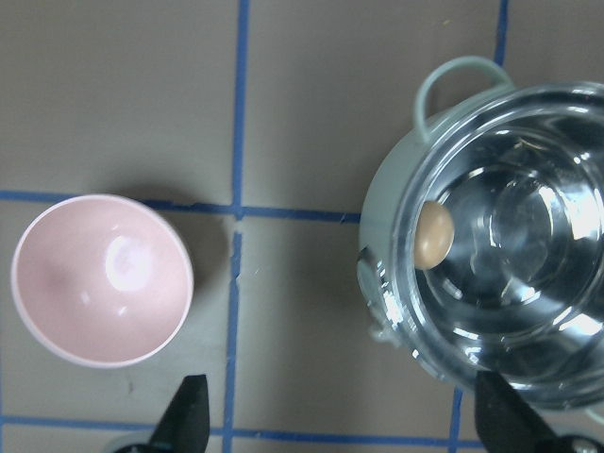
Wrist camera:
Does the bowl seen at x=101, y=274 appear on the right-hand side relative to the gripper? Reply YES or NO.
NO
Teleop check — nudging the hand 60 cm forward, would it still be short of the pot seen at x=511, y=306? Reply YES or NO.
NO
left or right to line up w/ the egg seen at x=435, y=230?
right
